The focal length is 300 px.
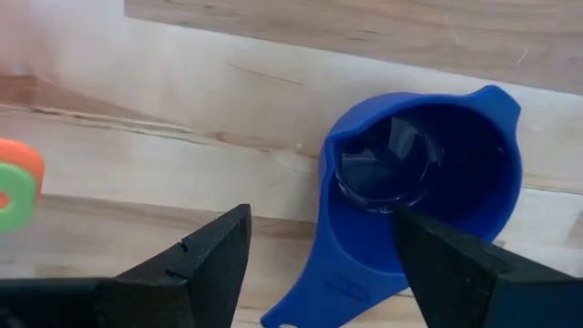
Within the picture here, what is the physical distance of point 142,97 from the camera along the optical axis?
0.444 ft

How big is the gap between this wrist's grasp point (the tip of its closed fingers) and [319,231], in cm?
0.9

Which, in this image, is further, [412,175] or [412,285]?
[412,175]

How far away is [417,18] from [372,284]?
11.9cm

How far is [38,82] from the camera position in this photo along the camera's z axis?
5.12 inches

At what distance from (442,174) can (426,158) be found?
0.43 inches

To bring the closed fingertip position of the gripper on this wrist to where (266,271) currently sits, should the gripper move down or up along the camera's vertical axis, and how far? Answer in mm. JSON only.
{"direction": "down", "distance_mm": 44}

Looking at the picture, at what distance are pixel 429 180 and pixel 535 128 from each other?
65 millimetres

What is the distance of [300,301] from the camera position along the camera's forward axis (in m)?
0.131

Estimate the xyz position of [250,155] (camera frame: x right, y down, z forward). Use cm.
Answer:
(-2.4, -0.5, 14.8)

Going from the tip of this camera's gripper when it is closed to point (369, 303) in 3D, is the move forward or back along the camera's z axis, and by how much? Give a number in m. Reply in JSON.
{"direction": "forward", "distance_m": 0.019}

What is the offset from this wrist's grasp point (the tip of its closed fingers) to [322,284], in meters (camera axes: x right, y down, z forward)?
(0.000, 0.032, 0.016)

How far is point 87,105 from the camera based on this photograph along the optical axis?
13.5cm

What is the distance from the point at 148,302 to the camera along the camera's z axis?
45mm

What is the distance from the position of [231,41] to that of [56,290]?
118mm

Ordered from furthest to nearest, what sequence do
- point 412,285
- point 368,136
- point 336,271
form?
point 368,136 → point 336,271 → point 412,285

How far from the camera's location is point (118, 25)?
125 mm

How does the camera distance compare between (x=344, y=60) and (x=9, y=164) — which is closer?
(x=9, y=164)

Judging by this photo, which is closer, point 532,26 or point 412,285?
point 412,285

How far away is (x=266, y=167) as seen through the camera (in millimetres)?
151

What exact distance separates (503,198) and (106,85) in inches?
6.87

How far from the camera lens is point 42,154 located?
0.141 metres

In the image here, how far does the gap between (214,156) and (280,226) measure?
0.052m

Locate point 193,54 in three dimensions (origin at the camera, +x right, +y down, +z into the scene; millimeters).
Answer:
(-46, -49, 131)

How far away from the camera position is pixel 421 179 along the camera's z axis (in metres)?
0.153

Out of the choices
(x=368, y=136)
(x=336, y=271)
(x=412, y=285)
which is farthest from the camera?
(x=368, y=136)

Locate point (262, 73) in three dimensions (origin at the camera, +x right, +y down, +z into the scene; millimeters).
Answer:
(-16, -42, 136)
